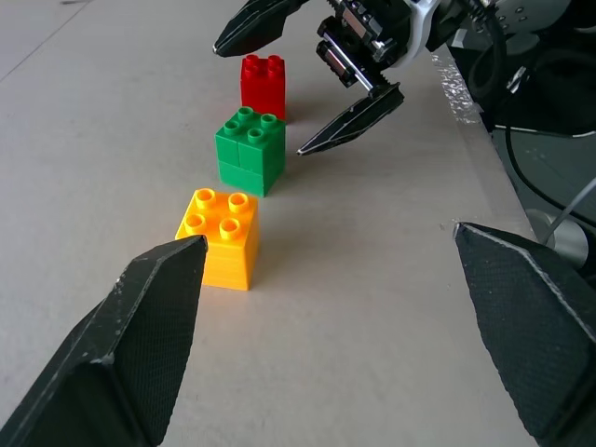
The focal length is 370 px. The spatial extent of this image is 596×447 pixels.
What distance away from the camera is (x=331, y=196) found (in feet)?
0.752

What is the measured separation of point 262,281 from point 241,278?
0.014 m

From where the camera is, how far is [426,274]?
0.637ft

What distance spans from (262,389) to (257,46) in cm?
21.0

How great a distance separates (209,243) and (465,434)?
13.2cm

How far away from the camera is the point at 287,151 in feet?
0.840

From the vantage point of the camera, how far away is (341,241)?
206 millimetres

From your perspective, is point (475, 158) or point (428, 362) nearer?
point (428, 362)

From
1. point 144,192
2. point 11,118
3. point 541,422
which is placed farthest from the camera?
point 11,118

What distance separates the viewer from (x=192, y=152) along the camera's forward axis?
252mm

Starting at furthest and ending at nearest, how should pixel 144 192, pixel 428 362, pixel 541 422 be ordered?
pixel 144 192 → pixel 428 362 → pixel 541 422

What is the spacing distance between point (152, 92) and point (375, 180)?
19.6 cm

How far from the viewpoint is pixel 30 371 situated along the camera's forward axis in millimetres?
154

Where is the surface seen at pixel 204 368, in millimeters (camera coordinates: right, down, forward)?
(-41, 63, 158)

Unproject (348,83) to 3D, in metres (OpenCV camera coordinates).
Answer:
(0.033, -0.093, 0.240)

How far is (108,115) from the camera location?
0.275 m

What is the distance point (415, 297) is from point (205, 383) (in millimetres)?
108

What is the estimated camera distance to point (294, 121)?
0.912 feet

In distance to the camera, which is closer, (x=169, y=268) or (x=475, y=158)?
(x=169, y=268)

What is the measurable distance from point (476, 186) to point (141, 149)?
227 millimetres

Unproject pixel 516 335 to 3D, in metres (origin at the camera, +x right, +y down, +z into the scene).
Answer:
(0.045, 0.023, 0.075)

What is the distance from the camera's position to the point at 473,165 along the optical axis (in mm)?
255

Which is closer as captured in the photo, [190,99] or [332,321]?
[332,321]
